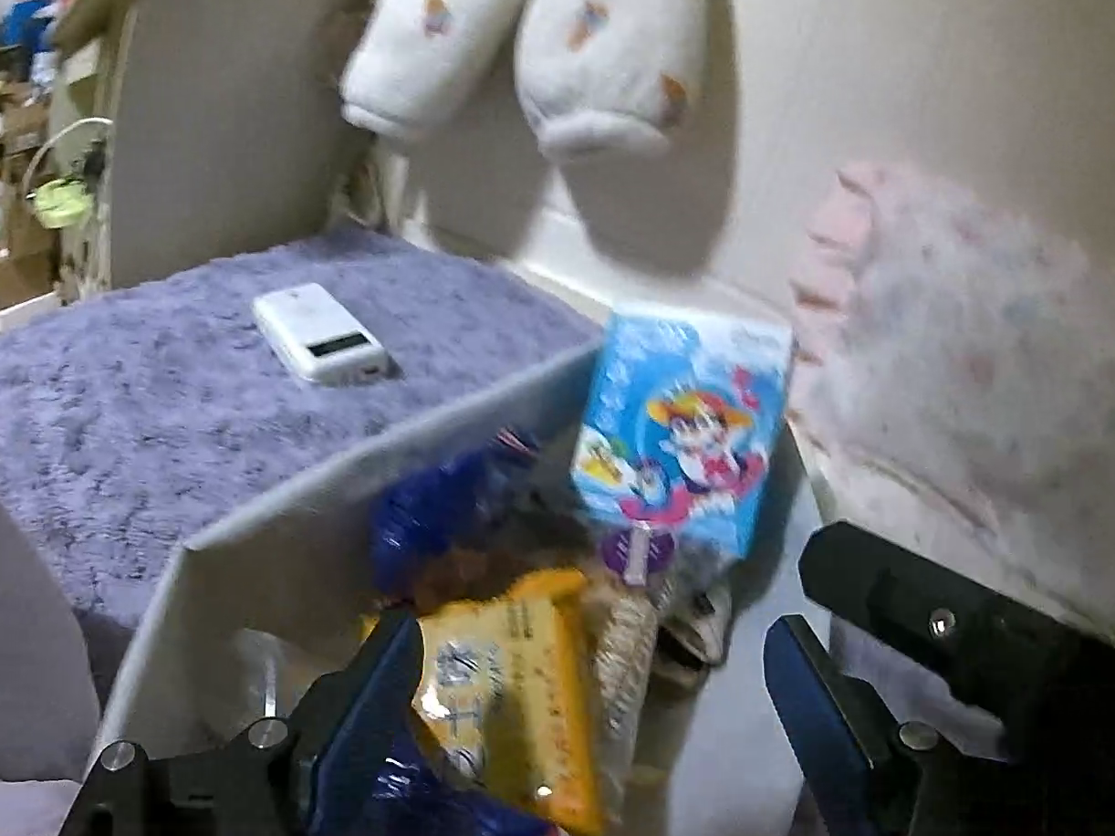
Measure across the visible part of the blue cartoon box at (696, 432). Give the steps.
Actual span ≈ 8.0 cm
Opposite edges: (586, 404), (772, 452)
Apparent span = √((772 − 586)² + (452 − 404)²) = 192 px
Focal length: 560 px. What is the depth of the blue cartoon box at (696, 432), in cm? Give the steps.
Depth = focal length × actual span ÷ apparent span = 560 × 8.0 ÷ 192 = 23.3 cm
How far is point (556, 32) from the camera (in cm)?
35.4
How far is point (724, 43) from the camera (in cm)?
37.6
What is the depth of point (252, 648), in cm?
12.8
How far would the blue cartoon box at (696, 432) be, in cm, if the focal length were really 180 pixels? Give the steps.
Depth = focal length × actual span ÷ apparent span = 180 × 8.0 ÷ 192 = 7.5 cm
